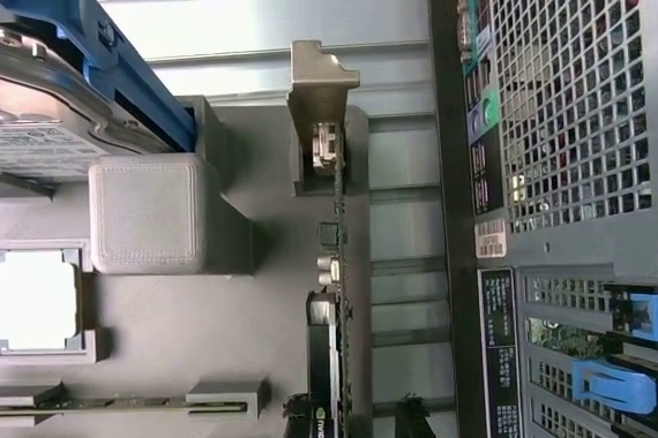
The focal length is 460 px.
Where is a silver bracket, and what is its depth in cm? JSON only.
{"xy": [322, 83], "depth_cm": 12.7}
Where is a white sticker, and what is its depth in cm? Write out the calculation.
Pixel: (491, 231)
Opposite edges: (491, 220), (491, 257)
Span in pixels = 257 − 220 = 37 px
Actual span ≈ 1.8 cm
Distance from the camera = focal length × actual span ÷ span in pixels = 460 × 1.8 ÷ 37 = 22.4 cm
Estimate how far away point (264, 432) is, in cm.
24.7
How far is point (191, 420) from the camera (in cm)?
24.7
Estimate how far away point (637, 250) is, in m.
0.117
